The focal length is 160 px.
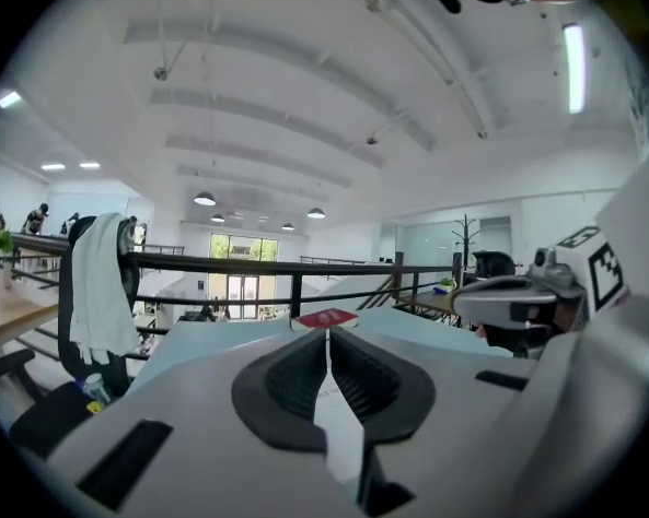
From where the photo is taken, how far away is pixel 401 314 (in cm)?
93.8

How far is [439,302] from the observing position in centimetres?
130.1

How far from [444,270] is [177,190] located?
24.845ft

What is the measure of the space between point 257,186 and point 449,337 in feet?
19.143

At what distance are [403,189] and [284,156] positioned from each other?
3.356 meters

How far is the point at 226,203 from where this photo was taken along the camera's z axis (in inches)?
211.28

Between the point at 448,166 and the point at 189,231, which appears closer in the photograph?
the point at 448,166

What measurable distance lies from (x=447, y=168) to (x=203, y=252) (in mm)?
7894

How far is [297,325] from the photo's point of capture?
2.181 ft

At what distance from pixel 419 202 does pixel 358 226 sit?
7.348ft

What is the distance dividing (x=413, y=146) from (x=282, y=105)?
297.3 centimetres

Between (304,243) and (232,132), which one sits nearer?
(232,132)

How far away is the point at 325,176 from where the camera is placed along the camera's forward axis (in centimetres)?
490.5

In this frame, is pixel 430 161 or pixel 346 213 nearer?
pixel 430 161

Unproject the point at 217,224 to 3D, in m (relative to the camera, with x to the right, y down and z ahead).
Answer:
(-4.008, -1.250, 5.490)

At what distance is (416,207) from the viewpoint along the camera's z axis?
3.515m

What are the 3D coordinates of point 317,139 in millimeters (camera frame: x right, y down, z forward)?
(-156, -2637, 3130)

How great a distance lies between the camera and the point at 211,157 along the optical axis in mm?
3519

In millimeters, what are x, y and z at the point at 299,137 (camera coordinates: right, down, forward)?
(-591, -2787, 3217)

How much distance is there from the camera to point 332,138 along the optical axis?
10.703 ft

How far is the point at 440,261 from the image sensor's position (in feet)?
14.029

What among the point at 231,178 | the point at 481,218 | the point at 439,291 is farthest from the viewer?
the point at 231,178

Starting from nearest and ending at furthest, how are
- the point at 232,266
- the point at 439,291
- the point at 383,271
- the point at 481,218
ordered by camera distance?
the point at 232,266 → the point at 383,271 → the point at 439,291 → the point at 481,218
